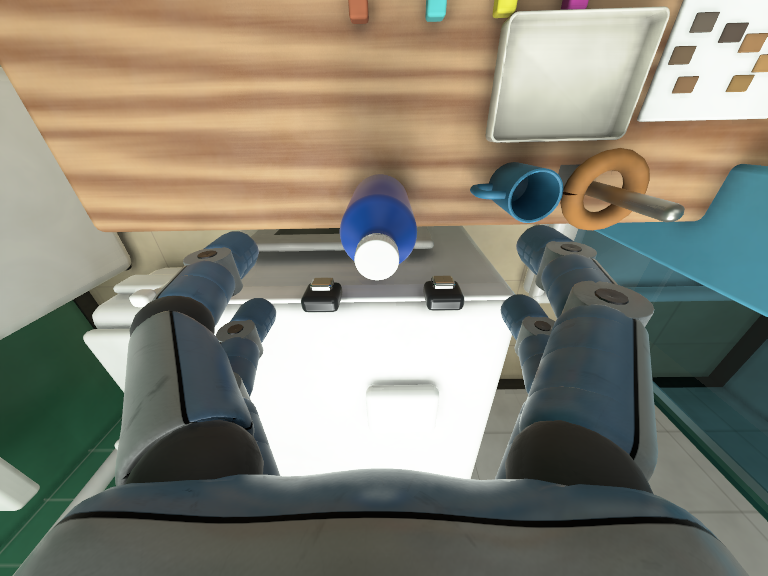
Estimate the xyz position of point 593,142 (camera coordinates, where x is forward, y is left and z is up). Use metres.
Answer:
(0.396, -0.306, 0.212)

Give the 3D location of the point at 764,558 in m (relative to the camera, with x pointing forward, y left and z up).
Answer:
(1.039, -1.458, -1.036)

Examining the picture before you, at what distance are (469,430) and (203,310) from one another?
70.4 centimetres

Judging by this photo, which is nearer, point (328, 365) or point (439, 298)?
point (439, 298)

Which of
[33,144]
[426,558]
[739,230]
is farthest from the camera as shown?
[33,144]

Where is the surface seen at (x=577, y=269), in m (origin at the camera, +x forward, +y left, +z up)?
(0.085, -0.061, 0.006)

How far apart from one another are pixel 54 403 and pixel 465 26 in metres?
2.130

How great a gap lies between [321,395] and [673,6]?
0.784 m

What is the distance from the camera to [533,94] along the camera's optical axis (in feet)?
1.195

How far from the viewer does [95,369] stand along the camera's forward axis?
1487mm

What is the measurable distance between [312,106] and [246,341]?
0.378 metres

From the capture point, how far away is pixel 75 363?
1392 mm

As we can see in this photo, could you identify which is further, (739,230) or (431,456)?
(431,456)

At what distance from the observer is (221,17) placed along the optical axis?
12.95 inches

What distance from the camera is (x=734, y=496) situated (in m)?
1.211

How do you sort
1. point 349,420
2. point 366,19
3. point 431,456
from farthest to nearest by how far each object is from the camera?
point 431,456 > point 349,420 > point 366,19

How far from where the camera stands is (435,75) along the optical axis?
0.357 metres

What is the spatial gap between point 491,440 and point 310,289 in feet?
4.810

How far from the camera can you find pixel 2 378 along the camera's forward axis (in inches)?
44.43

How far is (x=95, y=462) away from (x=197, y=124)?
1.940 meters

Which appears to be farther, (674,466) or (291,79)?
(674,466)

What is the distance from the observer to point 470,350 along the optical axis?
513 millimetres

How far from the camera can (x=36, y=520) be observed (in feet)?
3.900
